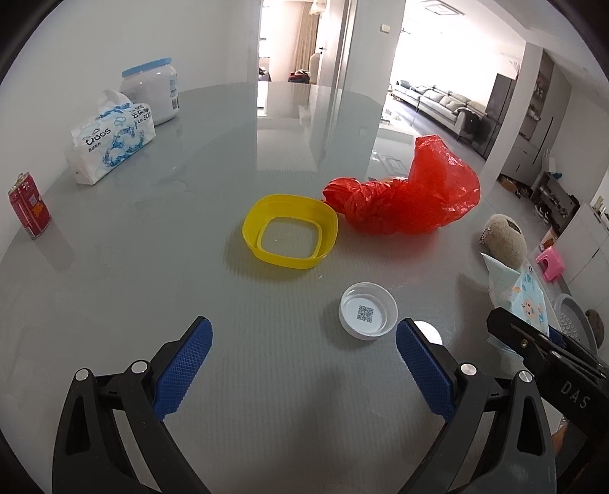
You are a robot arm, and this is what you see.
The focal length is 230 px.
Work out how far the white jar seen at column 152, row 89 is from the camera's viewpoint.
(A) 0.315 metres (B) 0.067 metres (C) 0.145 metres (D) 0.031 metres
(A)
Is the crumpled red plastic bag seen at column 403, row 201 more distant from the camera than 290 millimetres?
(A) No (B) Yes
(A)
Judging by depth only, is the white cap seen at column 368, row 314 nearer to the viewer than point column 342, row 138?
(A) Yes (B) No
(A)
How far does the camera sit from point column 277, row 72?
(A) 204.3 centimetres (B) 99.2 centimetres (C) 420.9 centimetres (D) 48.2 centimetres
(C)
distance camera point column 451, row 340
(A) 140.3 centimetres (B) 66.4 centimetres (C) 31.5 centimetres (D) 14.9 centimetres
(D)
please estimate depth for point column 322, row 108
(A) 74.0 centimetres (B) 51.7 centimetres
(B)
